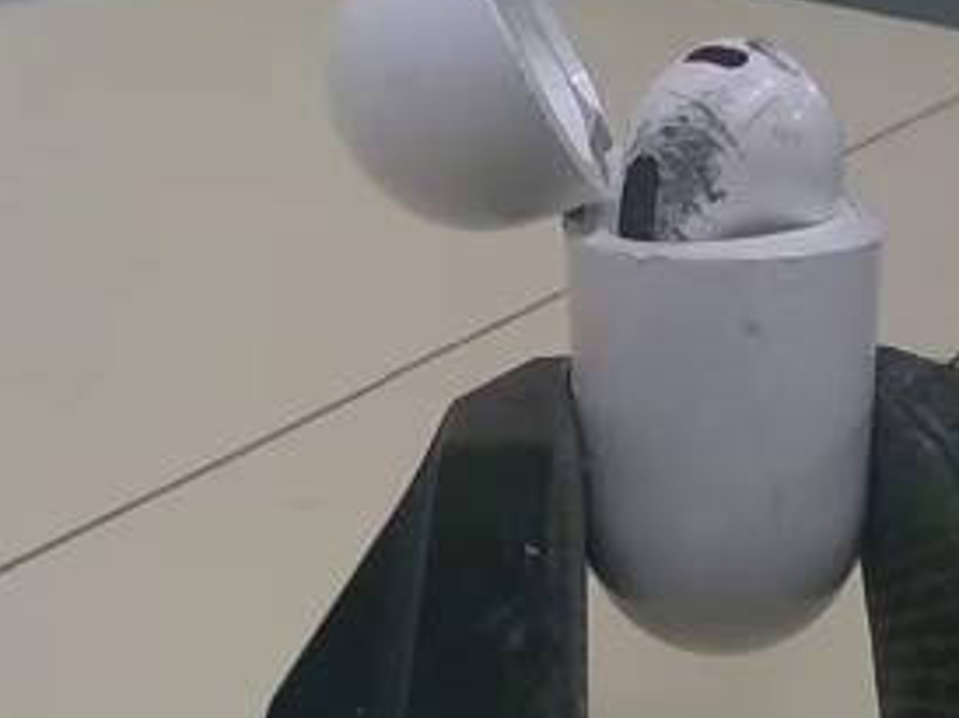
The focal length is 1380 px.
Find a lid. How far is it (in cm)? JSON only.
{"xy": [463, 103], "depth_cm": 8.1}
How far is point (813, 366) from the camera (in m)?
0.080
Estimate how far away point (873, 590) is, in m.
0.085
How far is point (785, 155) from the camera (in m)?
0.080
